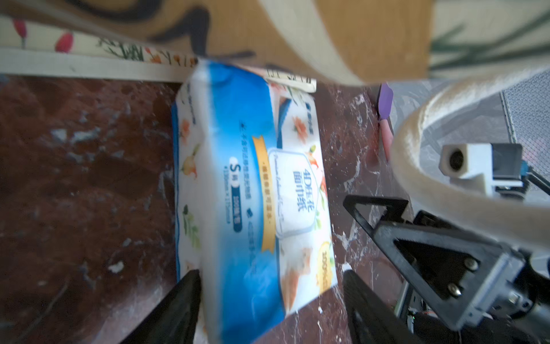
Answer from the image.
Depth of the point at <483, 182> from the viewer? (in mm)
About 171 millimetres
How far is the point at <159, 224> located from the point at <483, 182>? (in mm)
About 266 millimetres
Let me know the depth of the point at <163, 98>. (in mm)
About 139 millimetres
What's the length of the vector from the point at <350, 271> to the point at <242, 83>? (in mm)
About 103 millimetres
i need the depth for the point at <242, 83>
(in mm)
About 103 millimetres
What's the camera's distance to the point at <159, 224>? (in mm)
About 126 millimetres
